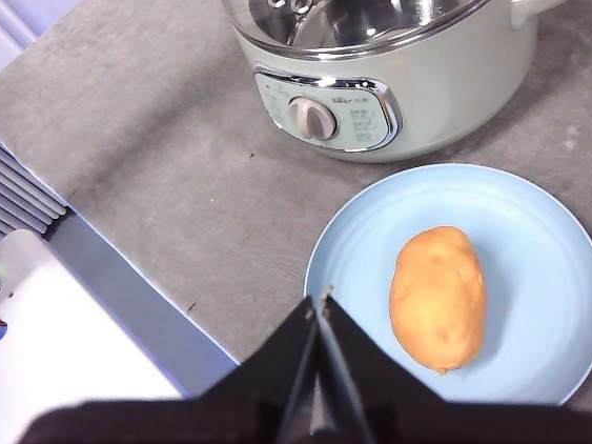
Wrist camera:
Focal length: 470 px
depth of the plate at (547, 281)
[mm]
approx. 320 mm
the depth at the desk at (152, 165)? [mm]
approx. 516 mm
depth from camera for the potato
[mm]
approx. 283 mm
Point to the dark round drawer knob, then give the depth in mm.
There isn't a dark round drawer knob in this view.
